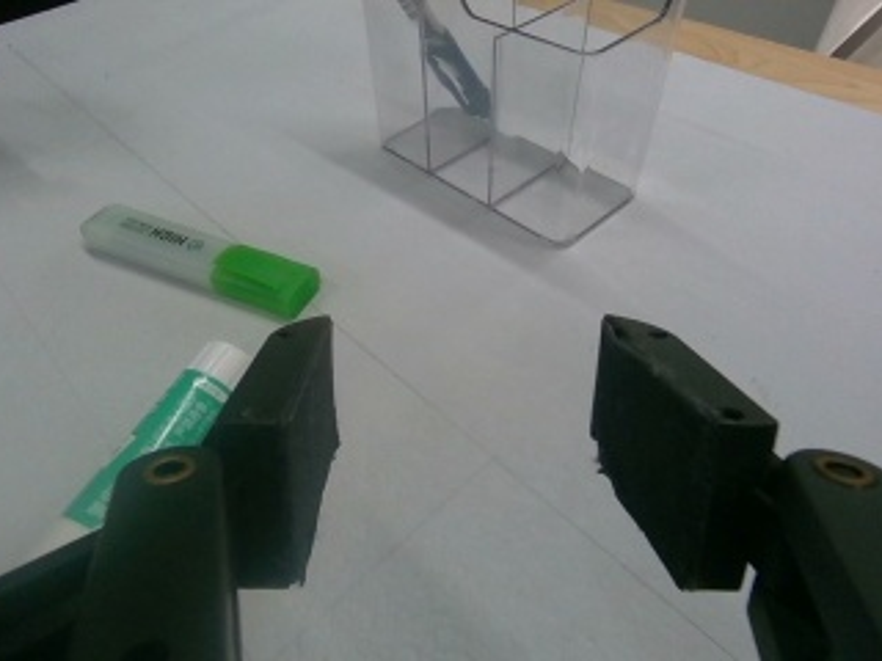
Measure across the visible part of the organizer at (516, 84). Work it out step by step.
Actual span ≈ 13.4 cm
Edge pixels: (378, 122), (651, 122)
Span in the image = 651 - 378 = 273 px
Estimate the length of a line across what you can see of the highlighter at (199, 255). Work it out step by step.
Actual span ≈ 2.3 cm
Edge pixels: (190, 285), (207, 235)
Span in the image = sqrt((207 - 190)^2 + (285 - 235)^2) = 53 px
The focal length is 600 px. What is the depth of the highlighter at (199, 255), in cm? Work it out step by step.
Distance from the camera = focal length * actual span / span in the image = 600 * 2.3 / 53 = 26.0 cm
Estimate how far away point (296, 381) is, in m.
0.08
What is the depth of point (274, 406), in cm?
7.5
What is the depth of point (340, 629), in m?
0.17
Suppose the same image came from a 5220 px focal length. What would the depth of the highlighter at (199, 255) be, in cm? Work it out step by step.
Distance from the camera = focal length * actual span / span in the image = 5220 * 2.3 / 53 = 226.5 cm
